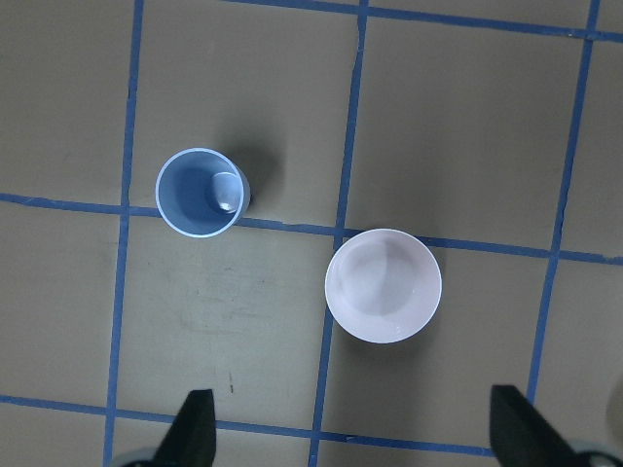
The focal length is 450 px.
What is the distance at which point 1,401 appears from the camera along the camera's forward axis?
0.528m

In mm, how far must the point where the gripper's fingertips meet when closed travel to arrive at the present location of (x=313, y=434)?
406

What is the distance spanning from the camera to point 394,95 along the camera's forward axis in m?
0.489

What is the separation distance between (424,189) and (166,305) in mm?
318

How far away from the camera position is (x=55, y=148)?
1.640 feet

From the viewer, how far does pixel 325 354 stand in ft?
1.698

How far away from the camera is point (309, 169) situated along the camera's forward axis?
0.498m

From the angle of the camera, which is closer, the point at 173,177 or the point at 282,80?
the point at 173,177

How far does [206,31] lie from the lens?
486 mm

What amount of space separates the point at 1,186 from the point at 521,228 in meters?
0.582

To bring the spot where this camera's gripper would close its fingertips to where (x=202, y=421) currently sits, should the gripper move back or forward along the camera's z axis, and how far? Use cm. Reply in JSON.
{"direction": "back", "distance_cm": 2.9}

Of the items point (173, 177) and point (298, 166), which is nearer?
point (173, 177)

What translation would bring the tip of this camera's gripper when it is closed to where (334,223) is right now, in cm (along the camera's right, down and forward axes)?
(1.0, -7.1, 34.3)

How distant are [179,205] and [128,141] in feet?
0.390

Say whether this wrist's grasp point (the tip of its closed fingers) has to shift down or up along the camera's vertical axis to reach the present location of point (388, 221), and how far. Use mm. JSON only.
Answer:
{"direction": "up", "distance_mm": 73}

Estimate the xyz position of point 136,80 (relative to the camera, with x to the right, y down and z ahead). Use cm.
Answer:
(-19.3, -16.9, 49.2)

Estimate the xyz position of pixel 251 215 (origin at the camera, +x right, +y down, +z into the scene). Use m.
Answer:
(-0.070, -0.022, 0.505)

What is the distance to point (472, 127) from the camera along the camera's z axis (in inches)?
19.32

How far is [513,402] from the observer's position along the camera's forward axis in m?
0.132

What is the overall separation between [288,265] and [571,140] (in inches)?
13.33

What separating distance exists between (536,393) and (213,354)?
374mm

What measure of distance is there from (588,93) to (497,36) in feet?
0.382

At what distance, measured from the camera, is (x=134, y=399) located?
526 mm

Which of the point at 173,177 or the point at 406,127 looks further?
the point at 406,127

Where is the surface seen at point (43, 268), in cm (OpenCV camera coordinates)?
(-30.8, 3.7, 51.3)
